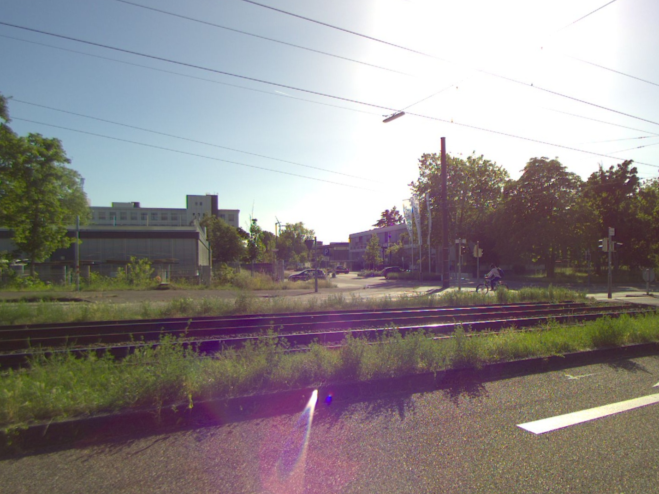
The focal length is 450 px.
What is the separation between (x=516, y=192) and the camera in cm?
4624

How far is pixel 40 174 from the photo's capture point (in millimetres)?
25323

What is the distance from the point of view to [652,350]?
7.14 m

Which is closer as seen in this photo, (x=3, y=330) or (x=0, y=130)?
(x=3, y=330)

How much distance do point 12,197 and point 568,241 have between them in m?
43.5

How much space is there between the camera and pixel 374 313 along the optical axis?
13.1 metres

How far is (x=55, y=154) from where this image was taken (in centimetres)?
2425

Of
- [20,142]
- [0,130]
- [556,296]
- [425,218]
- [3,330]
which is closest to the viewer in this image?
[3,330]

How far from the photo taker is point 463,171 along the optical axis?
201ft

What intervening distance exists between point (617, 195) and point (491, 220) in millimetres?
12799

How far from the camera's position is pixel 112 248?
4424 cm

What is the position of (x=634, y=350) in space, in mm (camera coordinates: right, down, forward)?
(5102, 1665, 7068)

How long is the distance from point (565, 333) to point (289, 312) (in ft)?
24.7

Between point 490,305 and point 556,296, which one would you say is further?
point 556,296

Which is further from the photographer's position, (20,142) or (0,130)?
(0,130)

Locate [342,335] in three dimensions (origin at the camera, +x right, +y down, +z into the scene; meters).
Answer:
(0.29, 1.73, 9.20)

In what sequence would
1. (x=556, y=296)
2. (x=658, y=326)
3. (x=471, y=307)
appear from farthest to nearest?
(x=556, y=296), (x=471, y=307), (x=658, y=326)

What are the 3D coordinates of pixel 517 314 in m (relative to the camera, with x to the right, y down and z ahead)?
(4.96, 1.72, 11.48)

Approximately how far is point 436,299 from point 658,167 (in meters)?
51.5

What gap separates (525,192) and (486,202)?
16.2 meters

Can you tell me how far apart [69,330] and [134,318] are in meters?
1.44

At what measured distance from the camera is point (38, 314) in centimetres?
1074

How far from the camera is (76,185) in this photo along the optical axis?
85464 millimetres
